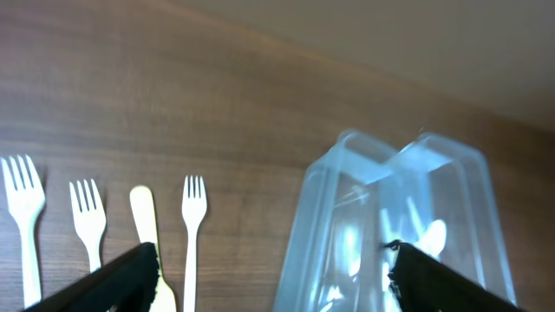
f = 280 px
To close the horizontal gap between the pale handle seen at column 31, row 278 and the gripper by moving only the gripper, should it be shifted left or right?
left
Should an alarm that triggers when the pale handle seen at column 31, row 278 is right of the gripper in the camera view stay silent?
yes
